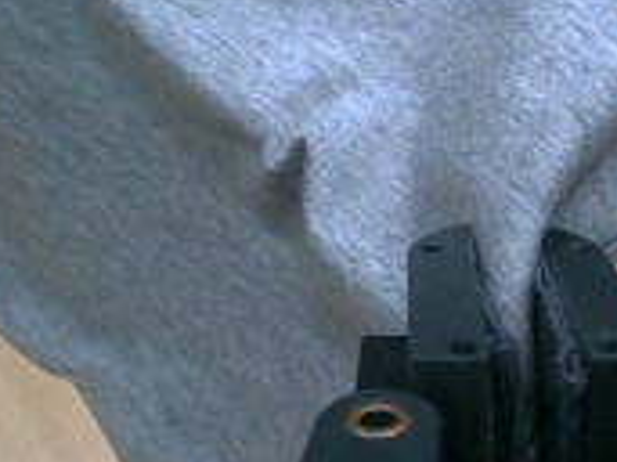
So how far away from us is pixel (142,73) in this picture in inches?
Roughly 6.9 inches.
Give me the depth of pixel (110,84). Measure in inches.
Roughly 7.3 inches.
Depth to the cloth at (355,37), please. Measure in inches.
Roughly 6.2 inches.
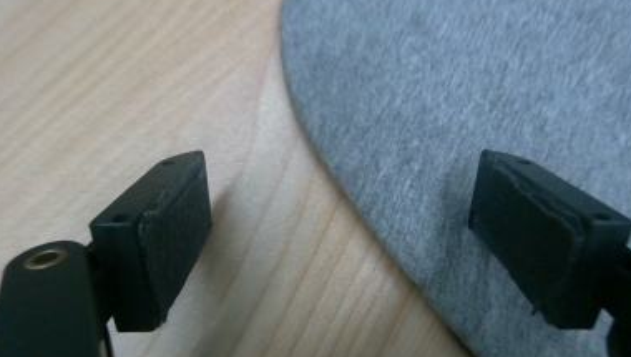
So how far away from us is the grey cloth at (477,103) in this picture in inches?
Roughly 4.6 inches.
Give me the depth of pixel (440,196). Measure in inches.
Roughly 4.1 inches.
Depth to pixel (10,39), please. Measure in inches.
Roughly 4.8 inches.
